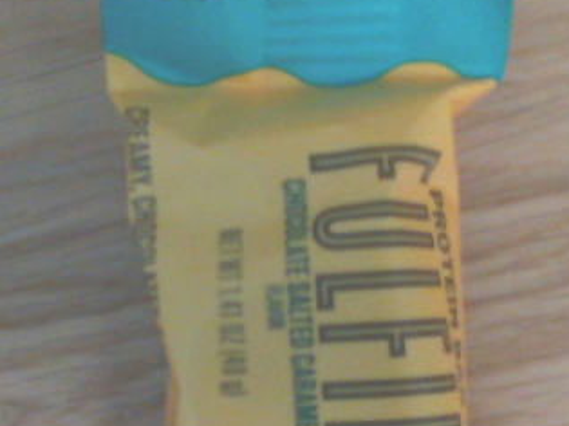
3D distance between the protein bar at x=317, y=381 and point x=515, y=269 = 42 millimetres
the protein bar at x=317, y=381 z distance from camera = 147 millimetres
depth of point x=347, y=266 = 149 millimetres
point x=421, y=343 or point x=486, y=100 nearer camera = point x=421, y=343
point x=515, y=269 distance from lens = 172 millimetres
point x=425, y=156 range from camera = 156 millimetres
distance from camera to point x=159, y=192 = 154 millimetres
